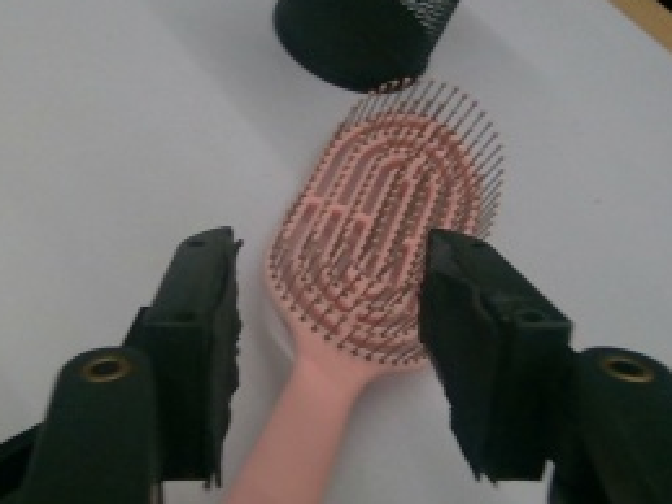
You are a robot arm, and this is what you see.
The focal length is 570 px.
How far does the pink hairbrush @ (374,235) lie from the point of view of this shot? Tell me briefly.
That's 21.3 centimetres.
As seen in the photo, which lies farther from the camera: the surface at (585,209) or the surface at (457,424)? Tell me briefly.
I think the surface at (585,209).
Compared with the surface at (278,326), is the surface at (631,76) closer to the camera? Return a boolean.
false
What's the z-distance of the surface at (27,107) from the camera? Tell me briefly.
20.7 centimetres.
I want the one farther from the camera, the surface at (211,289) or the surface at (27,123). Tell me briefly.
The surface at (27,123) sits farther back.
